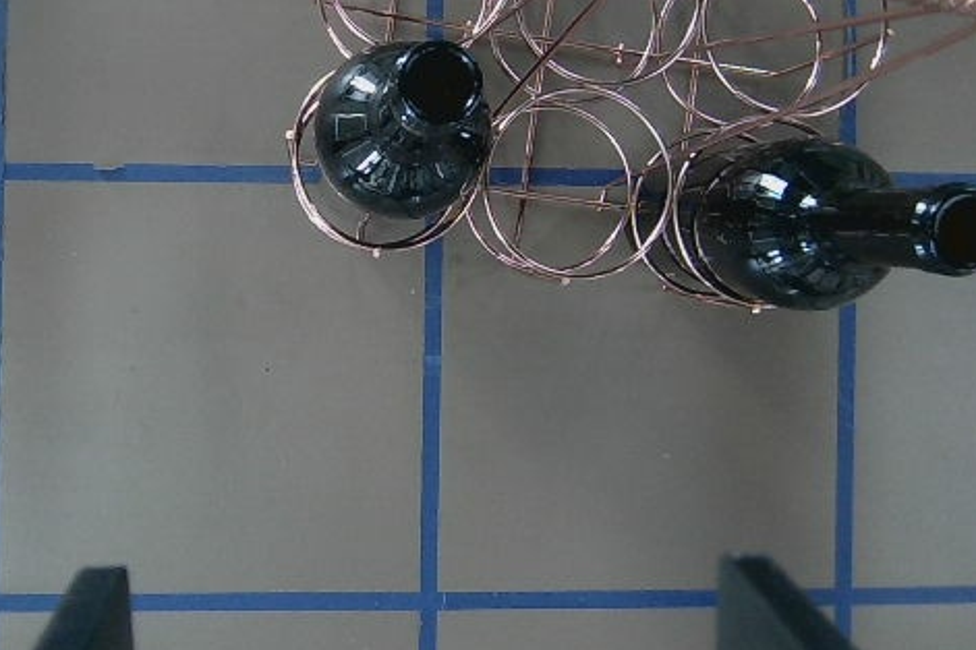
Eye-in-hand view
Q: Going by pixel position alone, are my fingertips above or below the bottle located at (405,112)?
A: Below.
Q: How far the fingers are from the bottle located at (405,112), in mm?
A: Roughly 156 millimetres.
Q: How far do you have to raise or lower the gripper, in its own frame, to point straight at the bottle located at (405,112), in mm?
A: 81 millimetres up.
